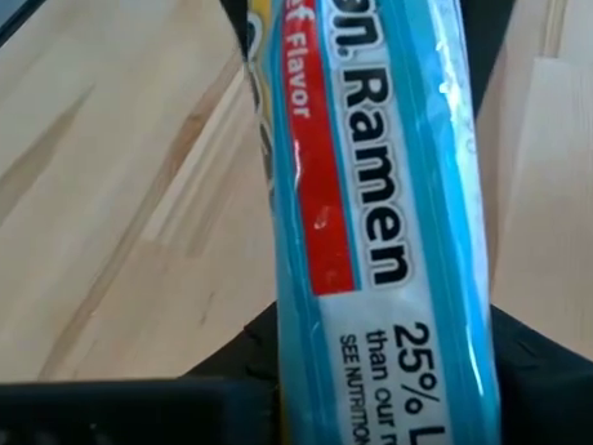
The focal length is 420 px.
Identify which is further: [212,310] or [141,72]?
[141,72]

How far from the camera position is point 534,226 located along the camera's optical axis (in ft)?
0.575

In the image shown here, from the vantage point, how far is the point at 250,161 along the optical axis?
235mm

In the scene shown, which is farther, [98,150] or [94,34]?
[94,34]

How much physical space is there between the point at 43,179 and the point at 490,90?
0.270 metres

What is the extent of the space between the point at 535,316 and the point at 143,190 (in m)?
0.209

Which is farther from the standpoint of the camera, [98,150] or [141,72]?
[141,72]

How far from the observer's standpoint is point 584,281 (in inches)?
6.25

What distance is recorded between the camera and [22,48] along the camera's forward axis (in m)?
0.354

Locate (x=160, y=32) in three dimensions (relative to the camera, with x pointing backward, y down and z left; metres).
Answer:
(-0.319, -0.141, 0.100)

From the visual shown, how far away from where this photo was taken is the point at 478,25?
9.3 centimetres

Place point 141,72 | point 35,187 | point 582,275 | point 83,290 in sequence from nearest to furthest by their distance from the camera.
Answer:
point 582,275
point 83,290
point 35,187
point 141,72

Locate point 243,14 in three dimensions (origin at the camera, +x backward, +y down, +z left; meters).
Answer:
(-0.091, -0.045, 0.011)

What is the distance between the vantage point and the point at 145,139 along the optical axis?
0.870ft

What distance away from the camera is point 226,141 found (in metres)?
0.248

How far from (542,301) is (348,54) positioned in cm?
14.8

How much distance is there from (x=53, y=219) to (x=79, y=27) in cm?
18.7

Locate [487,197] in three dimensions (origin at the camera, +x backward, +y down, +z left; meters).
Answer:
(-0.188, -0.011, -0.090)

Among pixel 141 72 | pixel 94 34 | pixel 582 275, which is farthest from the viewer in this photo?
pixel 94 34

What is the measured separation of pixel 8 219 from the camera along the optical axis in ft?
0.856

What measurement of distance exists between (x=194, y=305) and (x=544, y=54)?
0.751 ft

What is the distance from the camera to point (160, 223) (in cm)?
23.0

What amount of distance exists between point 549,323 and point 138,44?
1.051 ft
